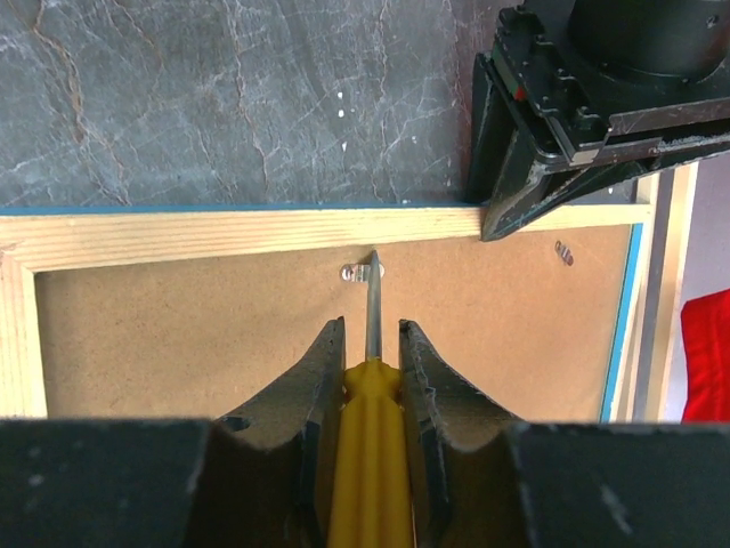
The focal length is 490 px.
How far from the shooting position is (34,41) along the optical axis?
14.1cm

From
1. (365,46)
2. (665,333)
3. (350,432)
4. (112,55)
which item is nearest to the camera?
(350,432)

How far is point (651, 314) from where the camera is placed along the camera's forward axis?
0.413 m

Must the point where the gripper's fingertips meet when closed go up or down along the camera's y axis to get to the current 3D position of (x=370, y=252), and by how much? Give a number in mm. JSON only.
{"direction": "up", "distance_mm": 27}

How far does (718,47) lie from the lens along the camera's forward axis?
15.8cm

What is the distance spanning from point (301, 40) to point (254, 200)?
0.065 m

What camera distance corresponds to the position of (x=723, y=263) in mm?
376

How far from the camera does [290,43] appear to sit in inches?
7.45

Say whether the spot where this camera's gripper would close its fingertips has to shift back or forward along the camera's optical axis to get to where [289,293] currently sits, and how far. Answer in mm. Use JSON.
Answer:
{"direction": "forward", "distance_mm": 56}

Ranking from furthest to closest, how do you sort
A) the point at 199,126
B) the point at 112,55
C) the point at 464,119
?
the point at 464,119 → the point at 199,126 → the point at 112,55

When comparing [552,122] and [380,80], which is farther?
[380,80]

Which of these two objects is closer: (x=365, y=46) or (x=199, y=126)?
(x=199, y=126)

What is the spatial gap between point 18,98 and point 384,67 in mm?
139

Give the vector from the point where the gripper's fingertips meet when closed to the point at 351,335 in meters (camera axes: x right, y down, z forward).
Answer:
(-0.009, 0.011, 0.080)

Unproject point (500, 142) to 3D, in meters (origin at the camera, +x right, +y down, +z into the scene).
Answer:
(0.064, -0.062, 0.231)

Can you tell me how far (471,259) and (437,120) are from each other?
0.077 m

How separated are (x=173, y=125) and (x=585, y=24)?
0.487 feet

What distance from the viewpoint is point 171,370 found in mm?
179

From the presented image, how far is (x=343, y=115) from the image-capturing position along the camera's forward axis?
0.211 metres

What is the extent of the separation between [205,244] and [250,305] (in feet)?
0.109

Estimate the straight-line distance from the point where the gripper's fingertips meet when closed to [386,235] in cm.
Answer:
7.6

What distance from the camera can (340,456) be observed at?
91 mm

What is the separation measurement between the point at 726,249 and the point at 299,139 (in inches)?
14.09

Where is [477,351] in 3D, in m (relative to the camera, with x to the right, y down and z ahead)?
(0.067, 0.046, 0.292)

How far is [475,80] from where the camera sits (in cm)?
22.6

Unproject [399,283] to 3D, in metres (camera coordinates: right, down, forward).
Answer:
(0.017, 0.005, 0.241)
